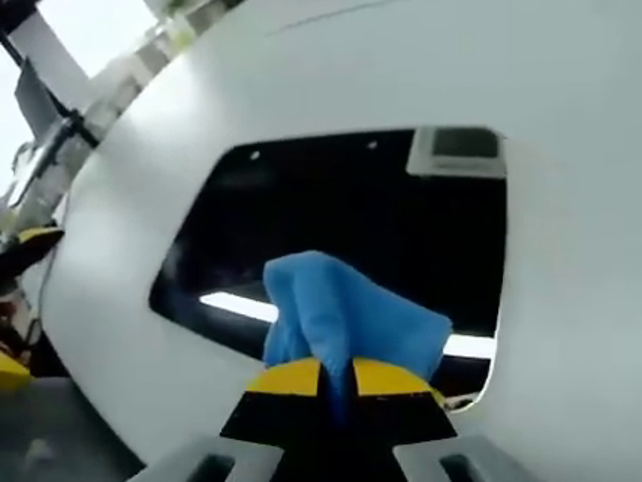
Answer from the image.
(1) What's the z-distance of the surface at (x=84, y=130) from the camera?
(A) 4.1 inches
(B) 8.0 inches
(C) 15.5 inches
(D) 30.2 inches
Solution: D
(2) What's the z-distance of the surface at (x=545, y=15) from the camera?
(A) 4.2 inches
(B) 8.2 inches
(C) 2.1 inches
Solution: B
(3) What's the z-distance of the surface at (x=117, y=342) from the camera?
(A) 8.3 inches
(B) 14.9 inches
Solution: A
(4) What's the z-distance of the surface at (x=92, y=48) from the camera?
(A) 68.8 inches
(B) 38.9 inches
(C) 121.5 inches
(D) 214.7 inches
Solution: C
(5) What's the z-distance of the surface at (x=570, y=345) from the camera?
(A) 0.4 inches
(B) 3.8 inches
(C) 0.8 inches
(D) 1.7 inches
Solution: B
